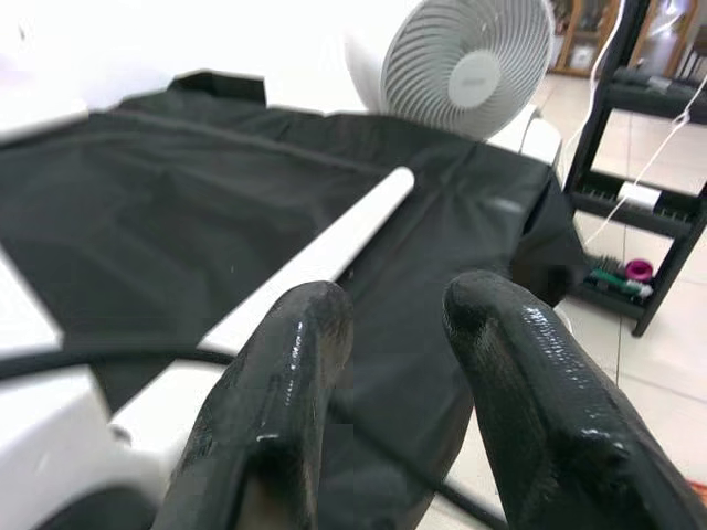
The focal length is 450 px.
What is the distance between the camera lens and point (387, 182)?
0.439 meters

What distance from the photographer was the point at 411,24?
0.558 metres

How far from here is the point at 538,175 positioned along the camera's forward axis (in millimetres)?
527

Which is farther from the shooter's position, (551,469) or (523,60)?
(523,60)

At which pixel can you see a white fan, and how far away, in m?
[471, 54], 0.592 m

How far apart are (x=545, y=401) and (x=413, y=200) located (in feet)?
1.303

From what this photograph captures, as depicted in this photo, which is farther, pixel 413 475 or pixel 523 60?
pixel 523 60

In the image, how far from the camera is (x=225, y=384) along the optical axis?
0.222ft

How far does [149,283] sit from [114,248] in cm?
6.3

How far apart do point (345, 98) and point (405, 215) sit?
13.74 inches

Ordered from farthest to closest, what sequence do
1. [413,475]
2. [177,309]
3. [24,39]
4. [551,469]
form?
[24,39]
[177,309]
[413,475]
[551,469]

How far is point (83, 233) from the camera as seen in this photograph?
0.377 m

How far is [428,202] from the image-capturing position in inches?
17.52

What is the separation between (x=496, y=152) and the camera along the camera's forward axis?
564mm

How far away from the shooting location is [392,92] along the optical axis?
60.9cm

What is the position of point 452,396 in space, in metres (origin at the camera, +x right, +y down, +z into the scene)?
(0.056, 0.078, 0.258)

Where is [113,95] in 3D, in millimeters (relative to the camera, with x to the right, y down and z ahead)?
(-393, -271, 716)
